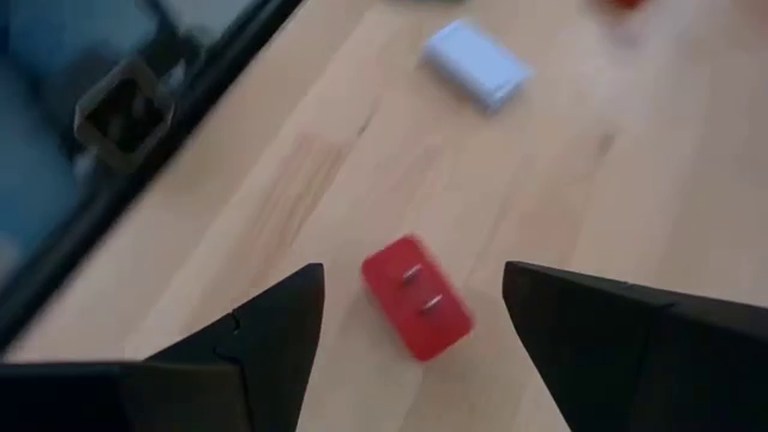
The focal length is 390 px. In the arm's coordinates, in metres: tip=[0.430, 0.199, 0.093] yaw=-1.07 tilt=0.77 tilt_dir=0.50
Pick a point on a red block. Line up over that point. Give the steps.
Red block: at (417, 297)
Where the gripper would land: (411, 311)
Gap right in the image ≈ 0.002 m
Gap up in the image ≈ 0.006 m
Image right, in the arm's axes = (cos(yaw), sin(yaw)) = (cos(-1.07), sin(-1.07)) = (0.480, -0.877)
Image up, in the arm's axes = (-sin(yaw), cos(yaw)) = (0.877, 0.480)
Move = gap right × image right + gap up × image up = 0.002 × (0.480, -0.877) + 0.006 × (0.877, 0.480) = (0.006, 0.001) m
Target = tip + move = (0.430, 0.199) + (0.006, 0.001) = (0.436, 0.200) m
Distance to move = √(0.006² + 0.001²) = 0.006 m
Lined up to begin with (within 0.02 m)? 0.006 < 0.02, so yes
